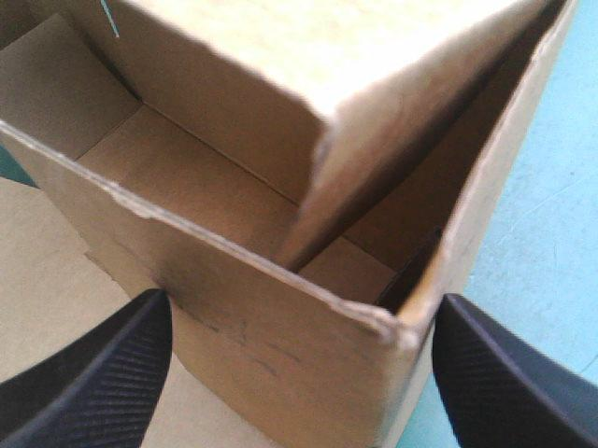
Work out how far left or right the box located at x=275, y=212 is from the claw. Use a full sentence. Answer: The left-right offset of the box located at x=275, y=212 with respect to the end effector is 1.6 cm to the left.
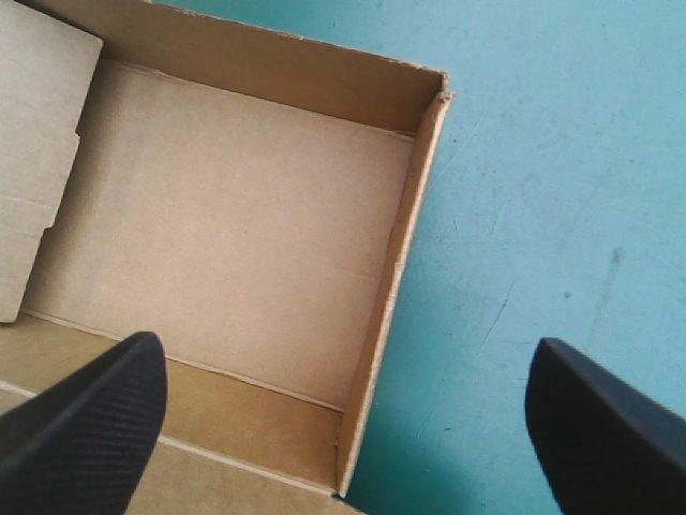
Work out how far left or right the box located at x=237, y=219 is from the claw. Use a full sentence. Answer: The left-right offset of the box located at x=237, y=219 with respect to the end effector is 6.9 cm to the left.
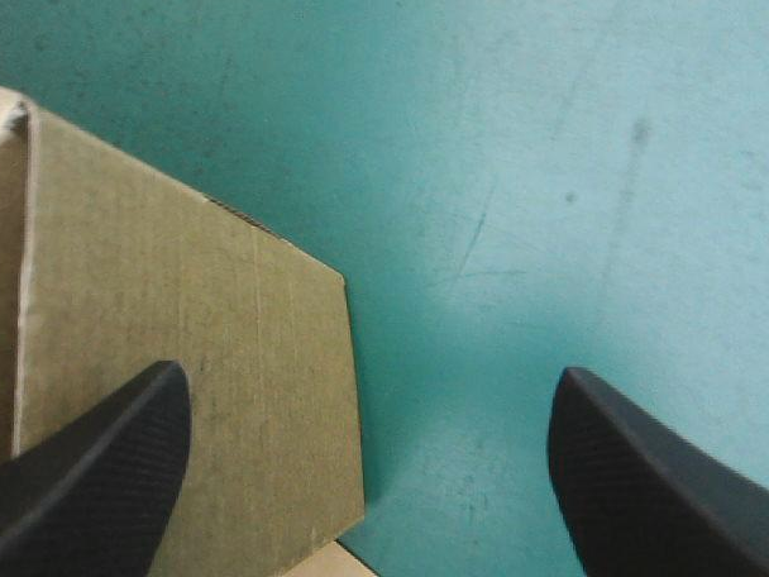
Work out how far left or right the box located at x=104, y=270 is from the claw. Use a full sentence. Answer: The left-right offset of the box located at x=104, y=270 with respect to the end effector is 5.1 cm to the left.
